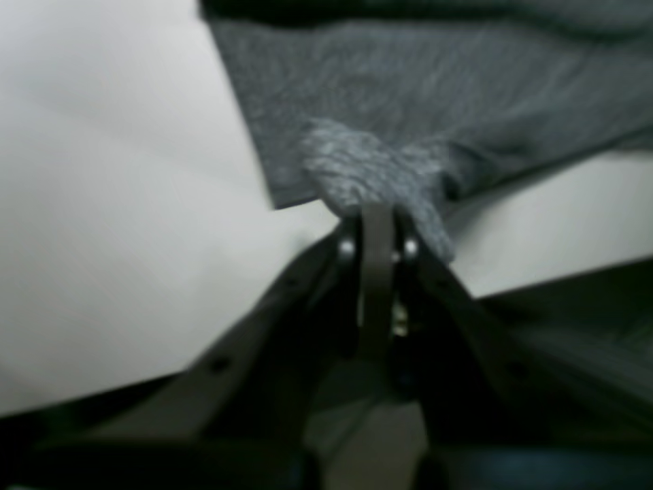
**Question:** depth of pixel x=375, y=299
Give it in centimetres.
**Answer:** 9.6 cm.

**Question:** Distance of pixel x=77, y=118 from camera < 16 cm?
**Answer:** No.

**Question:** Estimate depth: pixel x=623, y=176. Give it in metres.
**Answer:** 0.271 m.

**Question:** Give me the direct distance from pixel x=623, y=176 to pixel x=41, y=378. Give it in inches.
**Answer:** 16.3 in.

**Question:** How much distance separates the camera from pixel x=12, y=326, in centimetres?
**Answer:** 21.1 cm.

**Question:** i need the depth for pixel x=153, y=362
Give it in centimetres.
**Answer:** 22.2 cm.

